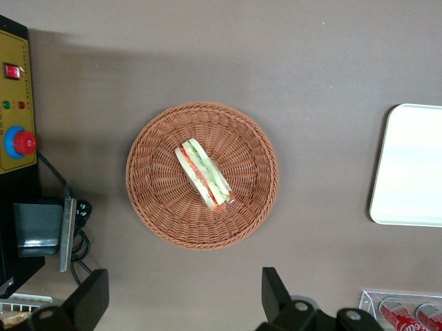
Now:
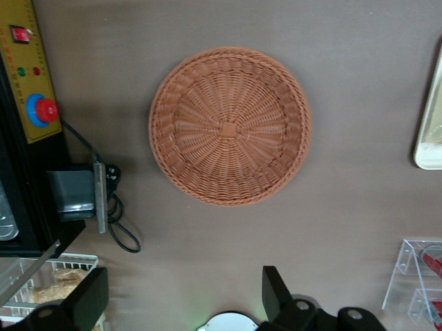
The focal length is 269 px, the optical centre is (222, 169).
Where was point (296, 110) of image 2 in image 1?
[266, 162]
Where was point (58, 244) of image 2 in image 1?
[11, 282]
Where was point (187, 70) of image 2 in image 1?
[169, 118]
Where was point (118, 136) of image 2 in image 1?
[94, 173]
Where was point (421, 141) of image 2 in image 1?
[375, 198]
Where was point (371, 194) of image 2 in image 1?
[332, 244]
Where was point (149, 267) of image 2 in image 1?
[108, 311]
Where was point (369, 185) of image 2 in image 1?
[331, 235]
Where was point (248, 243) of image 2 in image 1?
[214, 288]
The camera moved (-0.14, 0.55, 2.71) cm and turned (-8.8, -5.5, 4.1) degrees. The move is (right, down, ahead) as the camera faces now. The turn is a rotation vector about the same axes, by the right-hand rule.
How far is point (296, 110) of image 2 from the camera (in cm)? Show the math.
In image 1: (266, 162)
Lens distortion: small
With the camera's turn undone = (266, 162) rotated by (8.8, 5.5, -4.1) degrees = (292, 115)
Shift in y = 115 − 110 = 5 px, too small to triangulate
Depth by eye ≈ 47.6 cm
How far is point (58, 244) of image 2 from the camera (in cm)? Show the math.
In image 1: (11, 282)
Lens distortion: small
With the camera's turn undone = (11, 282) rotated by (8.8, 5.5, -4.1) degrees = (65, 243)
Shift in x = 65 − 58 = 7 px, too small to triangulate
Depth by eye ≈ 49.1 cm
